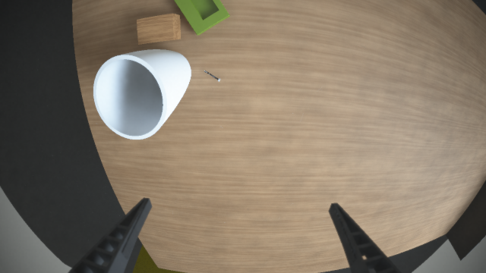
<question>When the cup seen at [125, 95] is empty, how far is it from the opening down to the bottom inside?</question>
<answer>12.6 cm</answer>
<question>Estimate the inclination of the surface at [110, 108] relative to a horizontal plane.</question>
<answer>89°</answer>
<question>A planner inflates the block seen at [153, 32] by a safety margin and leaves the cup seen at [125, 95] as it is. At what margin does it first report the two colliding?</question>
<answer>1.1 cm</answer>
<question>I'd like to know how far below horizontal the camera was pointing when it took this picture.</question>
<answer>61°</answer>
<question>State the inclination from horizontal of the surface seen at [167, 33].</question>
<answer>0°</answer>
